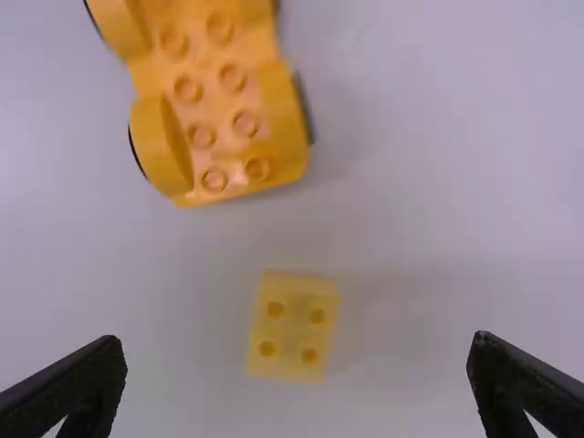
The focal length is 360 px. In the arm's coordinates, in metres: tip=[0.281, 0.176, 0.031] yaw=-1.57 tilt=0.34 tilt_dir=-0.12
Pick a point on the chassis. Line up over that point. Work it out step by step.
Chassis: pixel (209, 119)
Where the gripper would land: (291, 296)
Gap right in the picture ≈ -0.027 m
Gap up in the picture ≈ 0.067 m
Picture right, in the arm's axes = (cos(yaw), sin(yaw)) = (cos(-1.57), sin(-1.57)) = (0.001, -1.000)
Picture up, in the arm's axes = (-sin(yaw), cos(yaw)) = (1.000, 0.001)
Move = gap right * picture right + gap up * picture up = -0.027 * (0.001, -1.000) + 0.067 * (1.000, 0.001) = (0.067, 0.027) m
Target = tip + move = (0.281, 0.176) + (0.067, 0.027) = (0.348, 0.203) m
Length of the move = sqrt(0.067^2 + 0.027^2) = 0.072 m
Already lined up (within 0.02 m)? 0.072 >= 0.02, so no
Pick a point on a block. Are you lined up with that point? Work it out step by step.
Block: pixel (290, 327)
Where the gripper would land: (291, 296)
Gap right in the picture ≈ 0.000 m
Gap up in the picture ≈ -0.013 m
Picture right, in the arm's axes = (cos(yaw), sin(yaw)) = (cos(-1.57), sin(-1.57)) = (0.001, -1.000)
Picture up, in the arm's axes = (-sin(yaw), cos(yaw)) = (1.000, 0.001)
Move = gap right * picture right + gap up * picture up = 0.000 * (0.001, -1.000) + (-0.013) * (1.000, 0.001) = (-0.013, 0.000) m
Target = tip + move = (0.281, 0.176) + (-0.013, 0.000) = (0.268, 0.176) m
Length of the move = sqrt((-0.013)^2 + 0.000^2) = 0.013 m
Lined up (within 0.02 m)? 0.013 < 0.02, so yes
